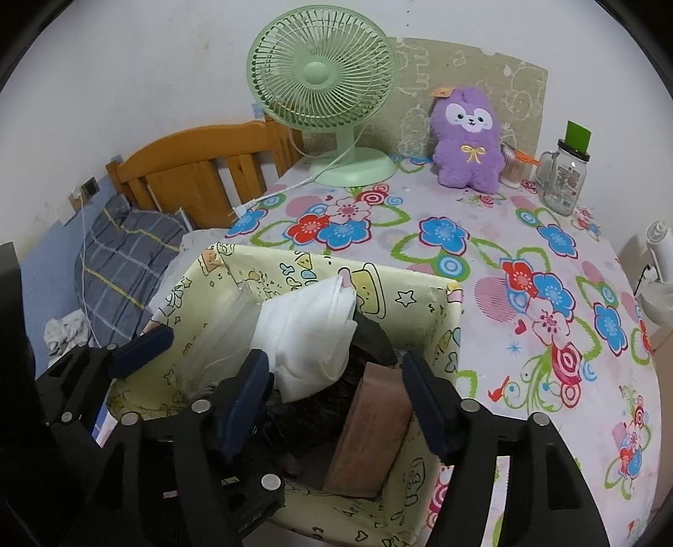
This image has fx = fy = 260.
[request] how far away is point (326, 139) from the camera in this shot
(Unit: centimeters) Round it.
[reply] 55 centimetres
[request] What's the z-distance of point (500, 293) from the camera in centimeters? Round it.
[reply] 25 centimetres
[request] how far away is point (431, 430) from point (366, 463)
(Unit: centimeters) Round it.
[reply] 9 centimetres
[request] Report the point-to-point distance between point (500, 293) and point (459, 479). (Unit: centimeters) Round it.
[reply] 26 centimetres
